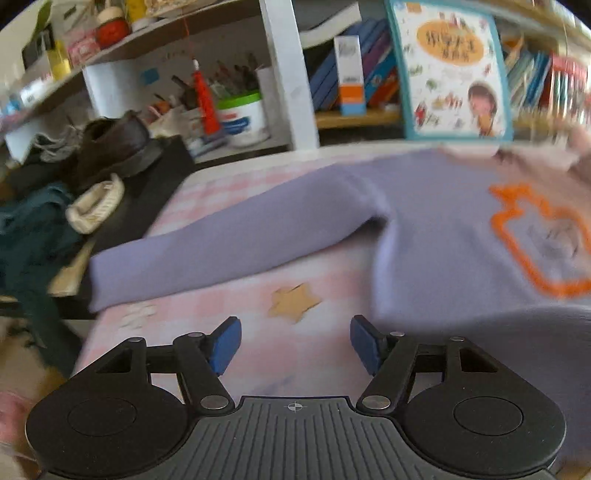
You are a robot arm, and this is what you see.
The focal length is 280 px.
| sensor-to-pixel <409, 91> distance (centimeters) | 37.3 |
| pixel <201, 149> depth value (centimeters) | 51.3 |
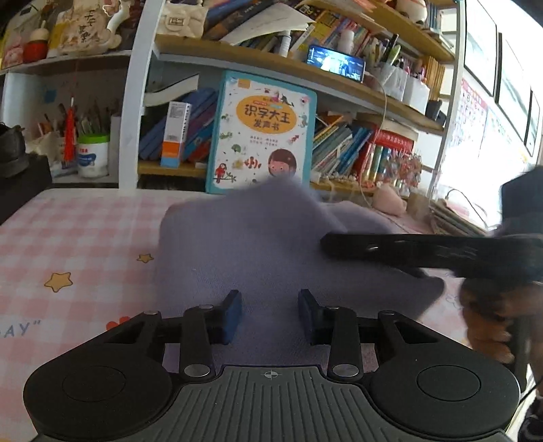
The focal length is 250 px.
| sensor-to-pixel <441, 86> distance (centimeters) | 65.1 |
| pixel <444, 121> depth value (centimeters) | 66.9 |
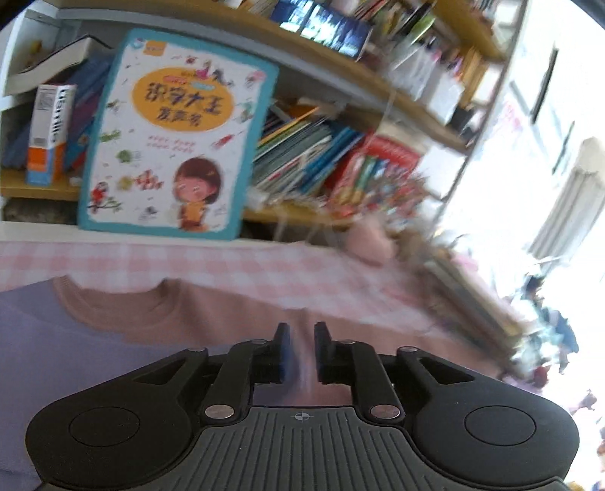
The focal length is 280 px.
| sensor-to-pixel <218, 110> distance (centimeters) | 35.2 |
| pixel <243, 167> depth value (centimeters) | 40.2 |
